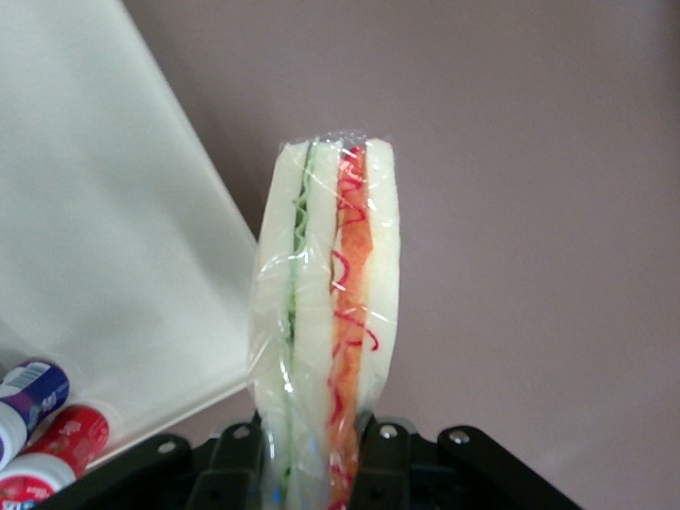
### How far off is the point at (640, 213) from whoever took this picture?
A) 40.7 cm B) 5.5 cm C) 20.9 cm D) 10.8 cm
A

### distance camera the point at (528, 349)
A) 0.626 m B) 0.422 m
B

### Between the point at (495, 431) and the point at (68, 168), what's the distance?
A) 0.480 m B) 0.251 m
A

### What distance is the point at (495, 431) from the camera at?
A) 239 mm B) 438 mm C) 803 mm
B

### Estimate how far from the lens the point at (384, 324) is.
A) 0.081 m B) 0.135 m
B

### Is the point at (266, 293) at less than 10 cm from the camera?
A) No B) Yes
A

